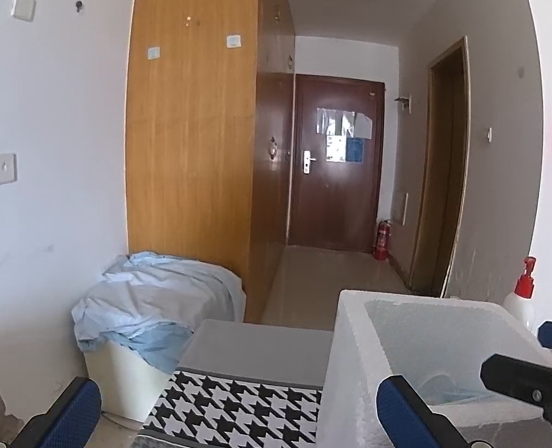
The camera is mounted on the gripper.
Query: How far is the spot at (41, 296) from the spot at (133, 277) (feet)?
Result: 1.4ft
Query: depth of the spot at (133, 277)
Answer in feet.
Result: 4.1ft
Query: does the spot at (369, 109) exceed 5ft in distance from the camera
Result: yes
